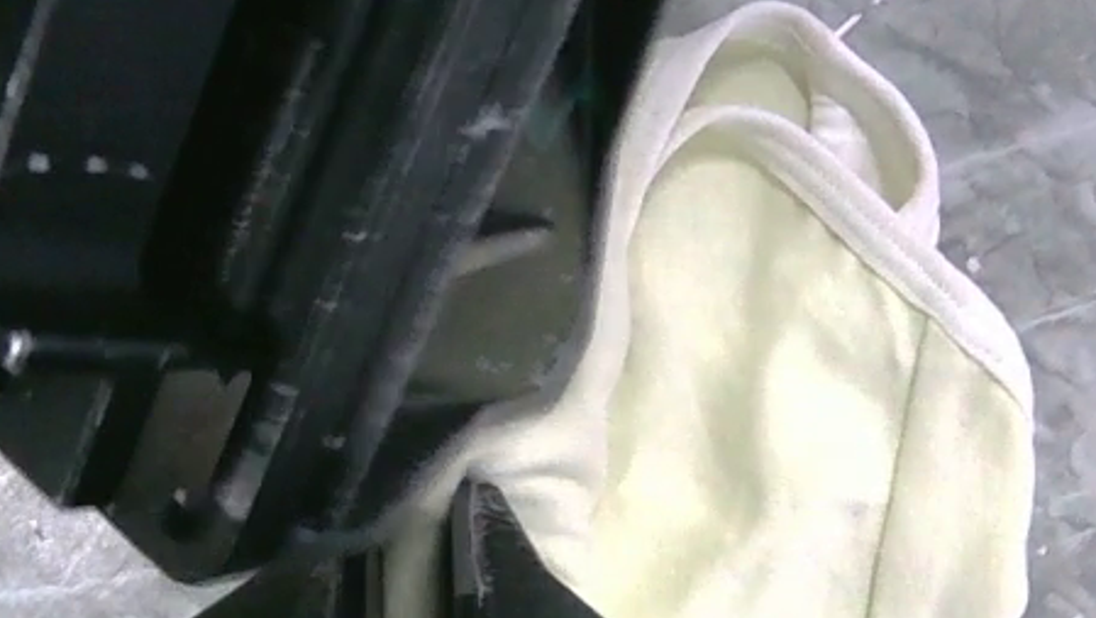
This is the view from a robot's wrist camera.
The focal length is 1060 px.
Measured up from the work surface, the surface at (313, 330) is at 10.6 centimetres.
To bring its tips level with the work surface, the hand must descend 2.1 centimetres.
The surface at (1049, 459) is 0.0 centimetres above the work surface.
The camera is 17.0 centimetres above the work surface.
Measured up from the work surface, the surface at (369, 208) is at 10.9 centimetres.
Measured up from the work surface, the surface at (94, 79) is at 11.5 centimetres.
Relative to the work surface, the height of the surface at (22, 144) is 11.6 centimetres.
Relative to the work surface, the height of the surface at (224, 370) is 10.5 centimetres.
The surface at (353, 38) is 10.9 centimetres above the work surface.
